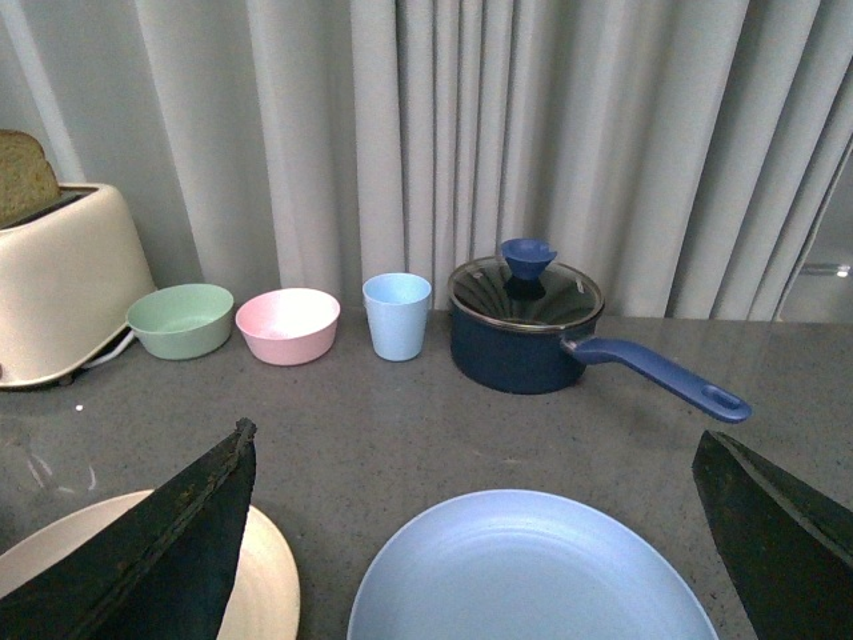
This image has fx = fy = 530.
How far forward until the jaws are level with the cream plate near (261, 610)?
12.1 centimeters.
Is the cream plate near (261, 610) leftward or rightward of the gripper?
Left.
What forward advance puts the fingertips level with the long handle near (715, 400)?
25.0 centimeters.
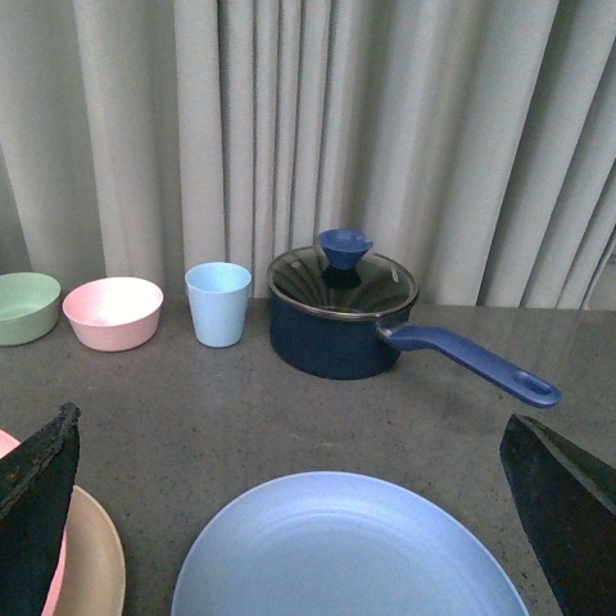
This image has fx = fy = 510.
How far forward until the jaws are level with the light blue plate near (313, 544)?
16.3 centimeters.
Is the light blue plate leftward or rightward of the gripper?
Right.
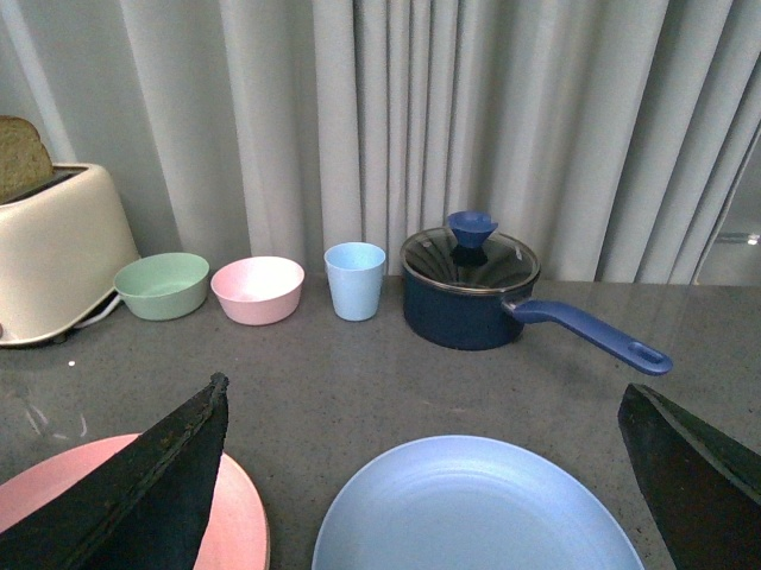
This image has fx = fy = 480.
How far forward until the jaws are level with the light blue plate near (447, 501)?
16.6 centimeters.
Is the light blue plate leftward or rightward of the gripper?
Right.
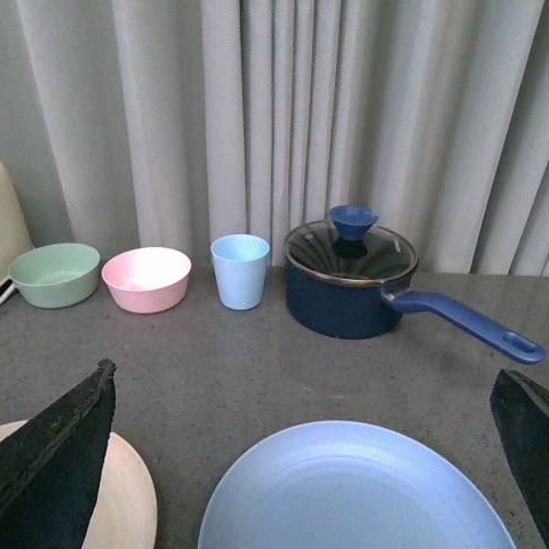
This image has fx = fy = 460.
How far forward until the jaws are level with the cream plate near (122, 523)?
12.1 centimeters.
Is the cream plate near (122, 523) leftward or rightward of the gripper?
Left.
